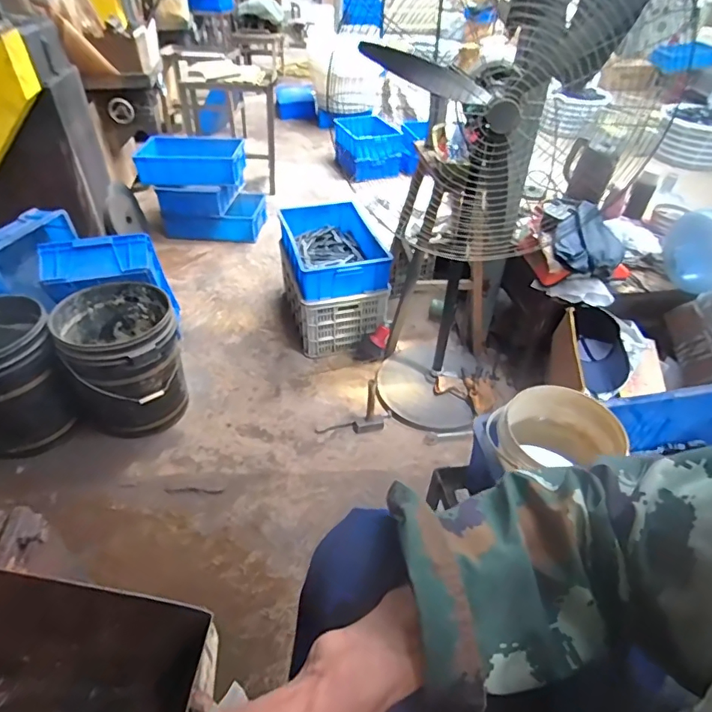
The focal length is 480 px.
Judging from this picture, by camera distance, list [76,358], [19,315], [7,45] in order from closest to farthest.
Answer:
1. [76,358]
2. [19,315]
3. [7,45]

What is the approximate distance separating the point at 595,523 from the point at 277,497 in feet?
4.491

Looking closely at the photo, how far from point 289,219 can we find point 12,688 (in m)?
1.990

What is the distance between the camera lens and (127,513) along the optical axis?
60.20 inches

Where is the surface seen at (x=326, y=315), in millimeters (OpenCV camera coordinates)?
(-123, -170, 2005)

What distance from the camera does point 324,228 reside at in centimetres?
229.2

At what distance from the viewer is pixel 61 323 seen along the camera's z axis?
1621 mm

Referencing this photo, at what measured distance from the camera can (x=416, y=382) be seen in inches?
76.58

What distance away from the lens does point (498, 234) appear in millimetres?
2051

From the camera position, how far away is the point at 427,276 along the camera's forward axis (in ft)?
7.562

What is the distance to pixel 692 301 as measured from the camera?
1743mm

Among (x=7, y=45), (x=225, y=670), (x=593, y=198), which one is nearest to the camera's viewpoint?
(x=225, y=670)

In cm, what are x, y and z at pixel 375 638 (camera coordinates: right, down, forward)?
(1.3, 19.0, 32.4)

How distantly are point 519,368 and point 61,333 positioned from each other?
1.774 m

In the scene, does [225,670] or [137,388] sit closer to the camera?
[225,670]

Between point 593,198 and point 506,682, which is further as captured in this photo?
point 593,198

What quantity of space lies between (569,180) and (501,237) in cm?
60.8

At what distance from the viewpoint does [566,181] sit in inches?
91.77

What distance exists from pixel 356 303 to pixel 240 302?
2.354 ft

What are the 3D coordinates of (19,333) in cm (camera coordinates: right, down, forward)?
(-122.4, -8.3, 175.8)

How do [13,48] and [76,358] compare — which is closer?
[76,358]

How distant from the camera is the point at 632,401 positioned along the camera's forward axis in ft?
2.510

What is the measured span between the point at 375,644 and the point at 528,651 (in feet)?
0.320
